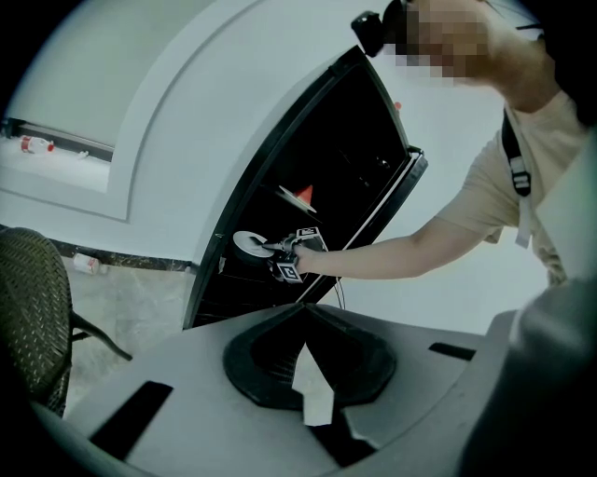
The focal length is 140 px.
What's the depth of the spot at (207, 271) in this frame? A rough figure will do. Tell me briefly. -> Roughly 290 mm from the viewpoint.
Work out how far the red wedge is from the camera's viewpoint. A rough figure will do. Answer in a sentence. -> The red wedge sits about 419 mm away.
What distance separates the spot at (229, 151) from the camera? A rough figure will do. Tell me briefly. -> Around 446 mm.
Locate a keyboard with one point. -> I don't see a keyboard.
